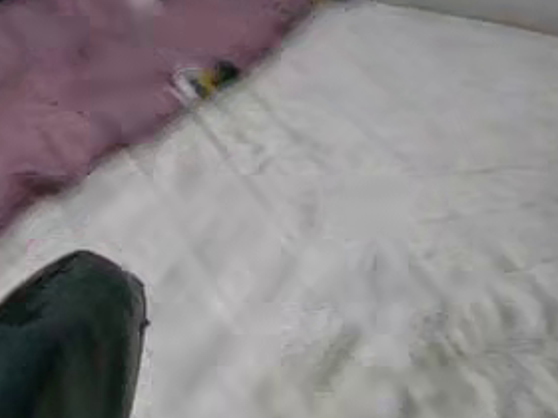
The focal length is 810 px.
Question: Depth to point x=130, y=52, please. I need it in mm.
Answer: Maybe 1091 mm.

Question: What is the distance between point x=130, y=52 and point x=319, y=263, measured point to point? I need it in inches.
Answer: I'd say 19.2 in.

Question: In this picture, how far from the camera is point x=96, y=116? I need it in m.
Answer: About 0.936 m.

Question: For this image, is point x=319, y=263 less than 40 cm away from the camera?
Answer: No.

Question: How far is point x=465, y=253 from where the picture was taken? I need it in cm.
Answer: Maybe 76.4 cm.

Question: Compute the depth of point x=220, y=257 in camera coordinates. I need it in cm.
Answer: Around 74.9 cm.

